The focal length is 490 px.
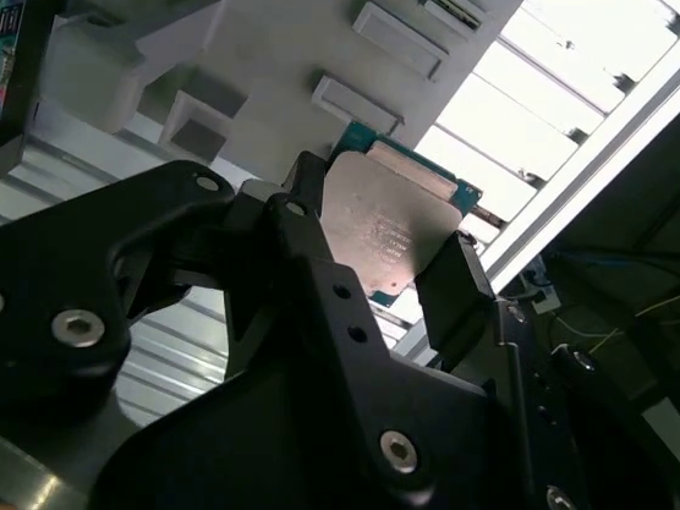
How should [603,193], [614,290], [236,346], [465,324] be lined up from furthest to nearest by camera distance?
[614,290] → [603,193] → [465,324] → [236,346]

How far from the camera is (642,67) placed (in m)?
0.288

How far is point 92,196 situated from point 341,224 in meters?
0.076

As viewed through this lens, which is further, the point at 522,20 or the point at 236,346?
the point at 522,20

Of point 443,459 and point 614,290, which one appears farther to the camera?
point 614,290

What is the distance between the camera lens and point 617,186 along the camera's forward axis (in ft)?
3.919

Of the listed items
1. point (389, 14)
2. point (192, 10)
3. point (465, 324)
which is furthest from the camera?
point (389, 14)

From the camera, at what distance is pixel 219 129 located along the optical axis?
1.032 feet

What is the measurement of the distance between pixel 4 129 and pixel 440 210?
29.8 centimetres

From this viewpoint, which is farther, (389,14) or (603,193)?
(603,193)

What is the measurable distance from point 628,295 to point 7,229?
1.597m

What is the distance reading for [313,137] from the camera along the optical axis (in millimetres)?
316

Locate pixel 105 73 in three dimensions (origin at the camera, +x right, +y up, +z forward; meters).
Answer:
(-0.079, 0.061, 0.161)

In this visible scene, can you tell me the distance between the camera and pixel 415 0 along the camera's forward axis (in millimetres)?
266

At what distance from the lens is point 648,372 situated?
158.6cm

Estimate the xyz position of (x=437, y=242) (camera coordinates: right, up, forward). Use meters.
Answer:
(0.030, 0.004, 0.149)

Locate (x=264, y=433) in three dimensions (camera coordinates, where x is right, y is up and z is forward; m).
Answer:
(-0.010, -0.024, 0.066)

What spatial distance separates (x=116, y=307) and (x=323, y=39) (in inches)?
9.95

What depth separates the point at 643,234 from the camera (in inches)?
49.58

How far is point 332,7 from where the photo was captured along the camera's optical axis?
0.270 meters

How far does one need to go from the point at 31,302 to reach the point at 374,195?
0.095 m

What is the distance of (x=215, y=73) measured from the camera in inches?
11.61

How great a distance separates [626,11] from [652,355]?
4.567 feet
